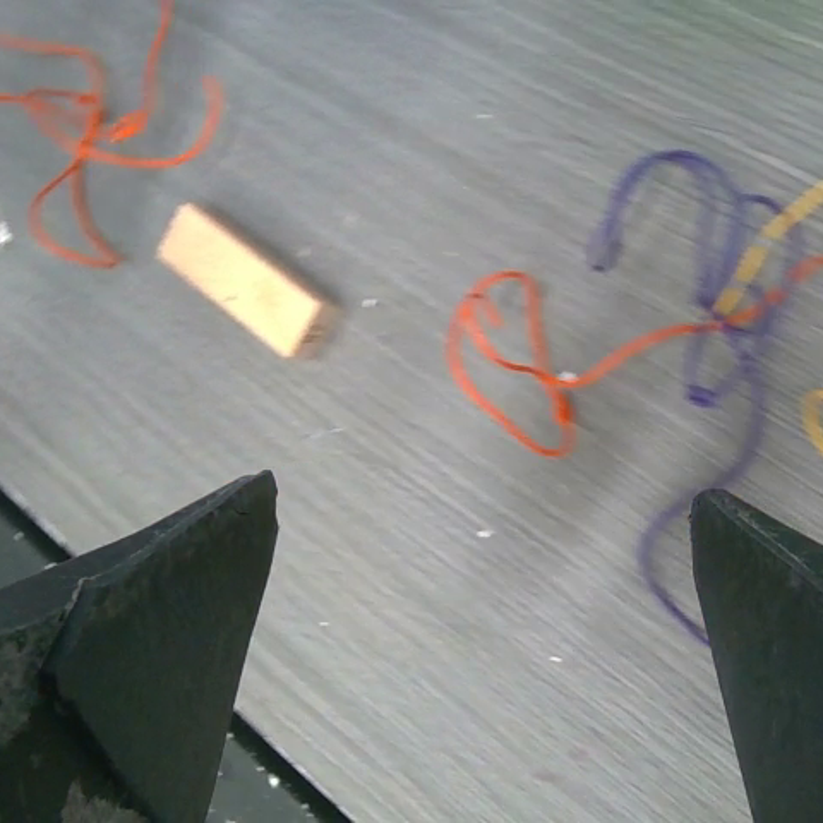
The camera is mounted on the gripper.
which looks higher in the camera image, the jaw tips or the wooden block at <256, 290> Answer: In the camera image, the wooden block at <256, 290> appears higher than the jaw tips.
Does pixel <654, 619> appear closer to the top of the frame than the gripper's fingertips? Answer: No.
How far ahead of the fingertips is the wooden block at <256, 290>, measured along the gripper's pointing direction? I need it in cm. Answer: I'd say 12.9 centimeters.
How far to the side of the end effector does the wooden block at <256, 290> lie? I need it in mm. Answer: Just about 86 millimeters to the left.
